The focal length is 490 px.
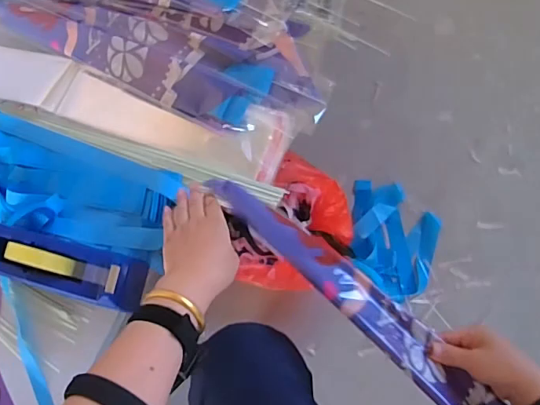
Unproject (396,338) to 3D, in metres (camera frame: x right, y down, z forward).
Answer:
(0.144, 0.146, 0.507)

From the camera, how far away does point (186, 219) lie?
1.808 feet

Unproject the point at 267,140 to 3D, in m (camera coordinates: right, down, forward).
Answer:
(-0.003, -0.084, 0.653)

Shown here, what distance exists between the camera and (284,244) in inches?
21.30

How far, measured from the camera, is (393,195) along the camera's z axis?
111.3cm

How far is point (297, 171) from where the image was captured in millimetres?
914

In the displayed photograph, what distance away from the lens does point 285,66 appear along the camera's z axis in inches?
26.69

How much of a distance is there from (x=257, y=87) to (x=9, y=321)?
489 mm

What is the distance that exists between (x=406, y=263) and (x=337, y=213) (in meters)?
0.237

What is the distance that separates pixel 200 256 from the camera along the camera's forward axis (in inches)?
19.29

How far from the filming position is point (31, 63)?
712mm

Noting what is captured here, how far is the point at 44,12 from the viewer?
27.42 inches

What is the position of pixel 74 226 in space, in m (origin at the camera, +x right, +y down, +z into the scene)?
(-0.272, 0.034, 0.638)

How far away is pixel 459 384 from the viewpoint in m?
0.488

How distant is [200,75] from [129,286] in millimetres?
308
